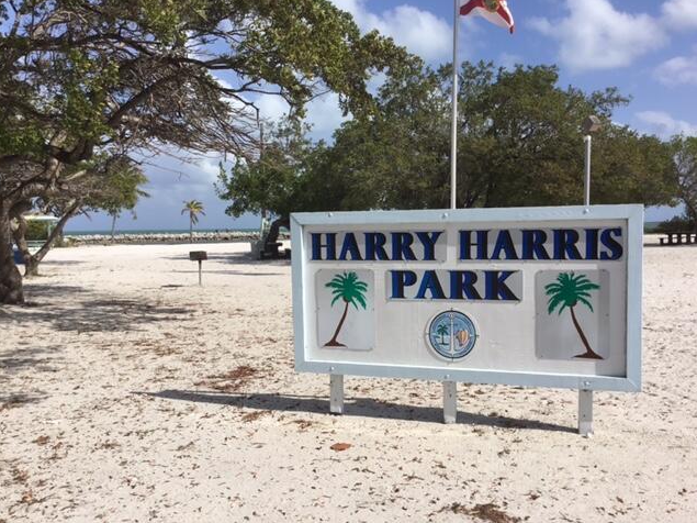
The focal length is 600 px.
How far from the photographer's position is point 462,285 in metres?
4.70

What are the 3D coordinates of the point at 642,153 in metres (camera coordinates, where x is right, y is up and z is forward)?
(16.64, 6.12, 34.13)

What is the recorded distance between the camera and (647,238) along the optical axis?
4999 centimetres

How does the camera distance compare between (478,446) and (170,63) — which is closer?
(478,446)

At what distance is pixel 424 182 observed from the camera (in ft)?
81.8

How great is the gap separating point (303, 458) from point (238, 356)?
3.69 metres

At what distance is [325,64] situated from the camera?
9.00m

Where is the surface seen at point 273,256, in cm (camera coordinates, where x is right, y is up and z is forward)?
(-392, 26, 3167)

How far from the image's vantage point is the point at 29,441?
15.1ft

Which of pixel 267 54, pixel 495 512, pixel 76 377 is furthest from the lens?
pixel 267 54

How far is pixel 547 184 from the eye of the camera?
968 inches

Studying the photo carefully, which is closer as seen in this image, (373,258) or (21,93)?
(373,258)

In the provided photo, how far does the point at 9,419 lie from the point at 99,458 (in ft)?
4.84

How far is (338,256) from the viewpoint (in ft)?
16.6

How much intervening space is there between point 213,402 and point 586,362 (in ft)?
10.7

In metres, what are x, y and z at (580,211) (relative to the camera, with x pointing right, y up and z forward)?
(1.66, 0.36, 4.31)

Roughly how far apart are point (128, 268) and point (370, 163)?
1101 cm

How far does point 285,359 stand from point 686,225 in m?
50.5

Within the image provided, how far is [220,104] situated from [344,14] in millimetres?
2681

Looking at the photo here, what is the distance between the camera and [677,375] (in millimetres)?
6279

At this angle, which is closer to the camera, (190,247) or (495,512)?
(495,512)

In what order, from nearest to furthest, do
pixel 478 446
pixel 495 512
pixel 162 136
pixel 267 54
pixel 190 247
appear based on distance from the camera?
pixel 495 512 → pixel 478 446 → pixel 267 54 → pixel 162 136 → pixel 190 247

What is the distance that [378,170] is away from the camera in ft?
80.1
